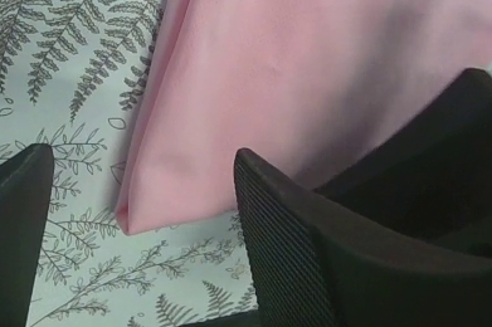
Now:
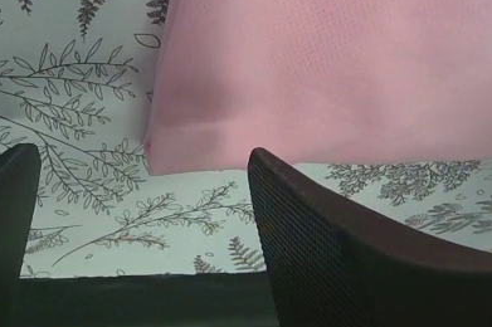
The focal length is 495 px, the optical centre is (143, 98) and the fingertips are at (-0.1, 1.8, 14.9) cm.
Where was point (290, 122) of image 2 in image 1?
[220, 182]
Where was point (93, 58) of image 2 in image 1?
[76, 139]
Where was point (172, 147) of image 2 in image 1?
[144, 202]
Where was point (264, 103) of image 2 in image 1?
[206, 166]
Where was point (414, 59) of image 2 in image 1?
[295, 130]
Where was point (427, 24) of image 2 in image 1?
[303, 104]
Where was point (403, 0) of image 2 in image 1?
[290, 87]
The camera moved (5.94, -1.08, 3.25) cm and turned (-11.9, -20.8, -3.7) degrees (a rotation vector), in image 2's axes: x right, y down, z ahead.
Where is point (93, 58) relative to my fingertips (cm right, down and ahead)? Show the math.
Same point in image 1: (76, 139)
Lens distortion: small
Without the rotation = (76, 139) rotated by (11.9, 20.8, 3.7) degrees = (260, 36)
Disparity in x = 260 − 93 = 167 px
Pixels from centre = 260 − 143 = 117 px
Depth = (focal length × move right − pixels from centre × move ahead) ÷ disparity = (495 × 5.94 − 117 × 3.25) ÷ 167 = (2940.3 − 380.25) ÷ 167 = 2560.05 ÷ 167 = 15.3 cm
Right of the camera = (x − centre x) × depth ÷ focal length = (93 − 143) × 15.3 ÷ 495 = -1.5 cm
Down from the camera = (y − centre y) × depth ÷ focal length = (58 − 98) × 15.3 ÷ 495 = -1.2 cm
Offset = (right, down, depth) − fingertips = (-1.5, -1.2, 15.3) − (-0.1, 1.8, 14.9) = (-1.4, -3.0, 0.4) cm
Would the fingertips close on that exact spot? no
